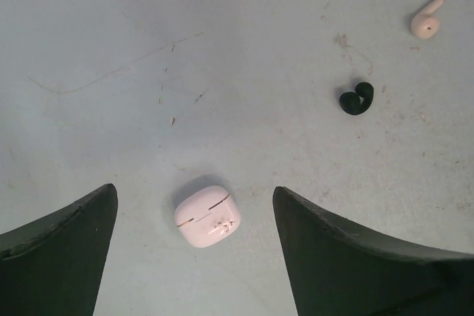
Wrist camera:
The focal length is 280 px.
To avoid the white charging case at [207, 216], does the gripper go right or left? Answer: Left.
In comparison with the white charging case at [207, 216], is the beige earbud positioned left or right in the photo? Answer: Right.
